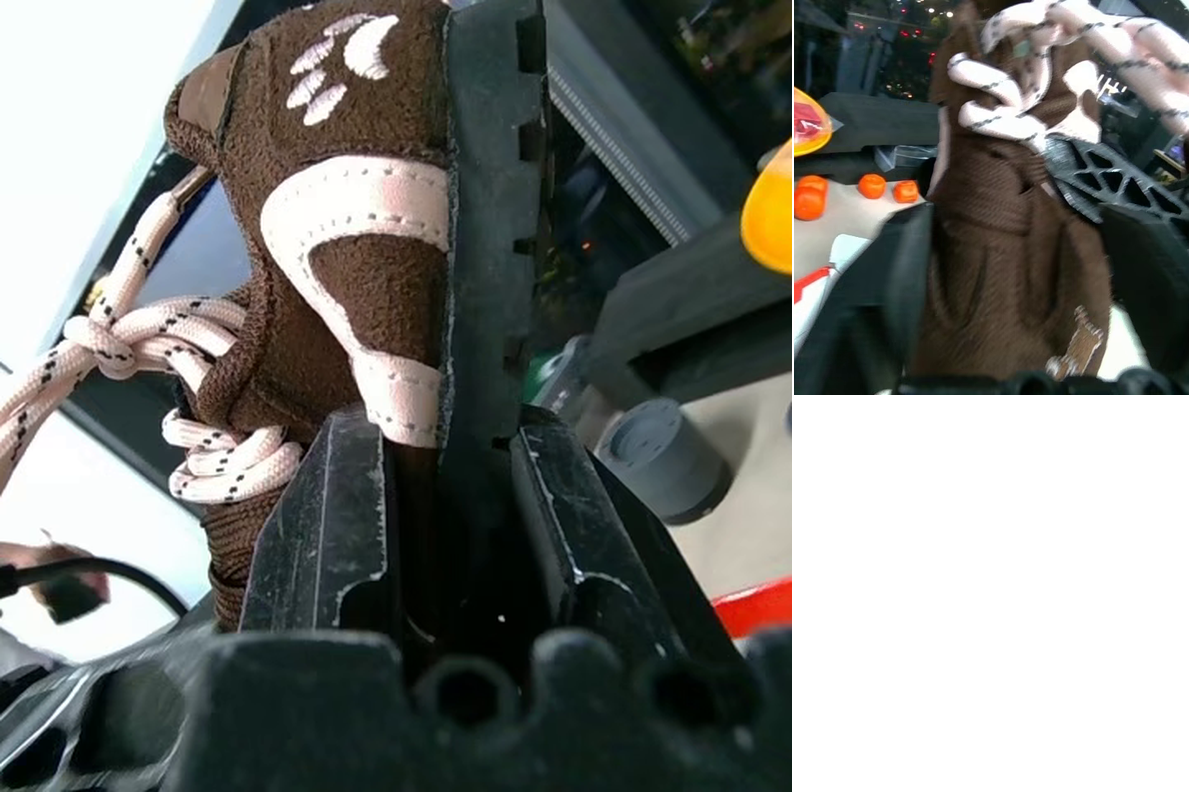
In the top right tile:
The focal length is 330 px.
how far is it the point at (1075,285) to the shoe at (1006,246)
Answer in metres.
0.025 metres
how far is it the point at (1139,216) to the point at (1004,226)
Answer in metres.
0.038 metres
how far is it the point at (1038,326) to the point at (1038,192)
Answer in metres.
0.043 metres
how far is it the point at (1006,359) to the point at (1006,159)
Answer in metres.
0.061 metres
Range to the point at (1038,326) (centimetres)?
10.3 centimetres
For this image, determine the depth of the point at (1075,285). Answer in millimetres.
102 millimetres
